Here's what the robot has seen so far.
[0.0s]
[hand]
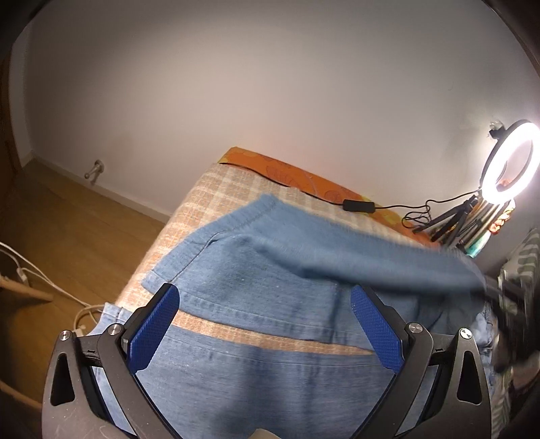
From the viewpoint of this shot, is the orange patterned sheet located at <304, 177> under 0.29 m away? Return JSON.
{"value": false}
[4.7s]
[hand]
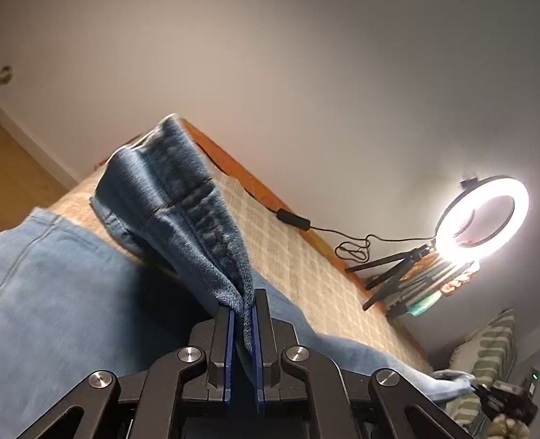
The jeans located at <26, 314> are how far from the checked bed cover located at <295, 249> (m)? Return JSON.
{"value_m": 0.40}
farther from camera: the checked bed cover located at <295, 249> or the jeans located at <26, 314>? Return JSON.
{"value": "checked bed cover"}
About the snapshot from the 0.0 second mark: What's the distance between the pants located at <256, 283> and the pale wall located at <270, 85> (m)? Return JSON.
{"value_m": 0.32}
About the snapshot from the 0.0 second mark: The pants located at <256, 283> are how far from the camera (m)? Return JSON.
{"value_m": 0.21}
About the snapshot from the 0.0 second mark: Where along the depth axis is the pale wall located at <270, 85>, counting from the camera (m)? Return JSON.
{"value_m": 0.31}
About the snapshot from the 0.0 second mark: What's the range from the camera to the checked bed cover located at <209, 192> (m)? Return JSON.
{"value_m": 0.28}
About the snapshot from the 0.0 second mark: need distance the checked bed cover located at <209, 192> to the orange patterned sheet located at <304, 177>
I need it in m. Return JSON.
{"value_m": 0.20}
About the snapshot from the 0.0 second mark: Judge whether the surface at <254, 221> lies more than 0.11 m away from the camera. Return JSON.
{"value": true}
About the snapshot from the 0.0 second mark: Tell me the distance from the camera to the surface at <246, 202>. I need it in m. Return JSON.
{"value_m": 0.29}
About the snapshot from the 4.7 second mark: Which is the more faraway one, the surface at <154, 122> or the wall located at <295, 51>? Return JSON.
{"value": "surface at <154, 122>"}
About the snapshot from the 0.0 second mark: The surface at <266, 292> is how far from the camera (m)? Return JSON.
{"value_m": 0.20}
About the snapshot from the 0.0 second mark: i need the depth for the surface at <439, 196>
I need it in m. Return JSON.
{"value_m": 0.37}
